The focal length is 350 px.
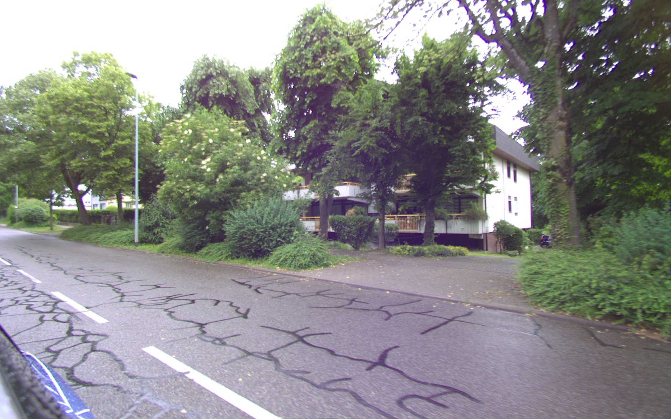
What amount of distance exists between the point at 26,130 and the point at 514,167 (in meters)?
37.2

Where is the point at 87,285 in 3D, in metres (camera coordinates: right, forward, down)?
(-5.18, 7.44, 1.61)

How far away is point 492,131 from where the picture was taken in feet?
49.0

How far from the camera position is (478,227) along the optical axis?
21138mm

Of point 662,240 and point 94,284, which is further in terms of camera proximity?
point 94,284

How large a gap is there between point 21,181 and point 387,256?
3496 cm

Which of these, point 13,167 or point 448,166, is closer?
point 448,166

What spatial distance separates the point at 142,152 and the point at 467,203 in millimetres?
21878

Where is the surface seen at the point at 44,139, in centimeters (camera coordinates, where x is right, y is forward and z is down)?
(-2004, 2448, -472)

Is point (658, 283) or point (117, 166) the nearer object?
point (658, 283)

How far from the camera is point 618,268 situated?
5.36 metres

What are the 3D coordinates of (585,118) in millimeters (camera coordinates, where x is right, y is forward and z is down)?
(6135, 8375, -2103)

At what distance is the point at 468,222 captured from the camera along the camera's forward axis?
21530 mm

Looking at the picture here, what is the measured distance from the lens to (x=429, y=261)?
1174 centimetres

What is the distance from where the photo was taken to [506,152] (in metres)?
24.9

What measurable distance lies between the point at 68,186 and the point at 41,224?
38.0 feet

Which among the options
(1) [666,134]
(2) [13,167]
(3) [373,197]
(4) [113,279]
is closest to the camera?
(4) [113,279]

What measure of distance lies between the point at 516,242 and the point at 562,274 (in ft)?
59.3

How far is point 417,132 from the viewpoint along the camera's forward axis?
42.4 ft

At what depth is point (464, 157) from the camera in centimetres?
1334

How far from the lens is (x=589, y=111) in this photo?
27.8ft

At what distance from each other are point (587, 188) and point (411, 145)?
31.9 metres

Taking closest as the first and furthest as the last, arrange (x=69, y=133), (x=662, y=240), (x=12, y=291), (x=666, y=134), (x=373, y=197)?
(x=662, y=240) → (x=12, y=291) → (x=666, y=134) → (x=373, y=197) → (x=69, y=133)
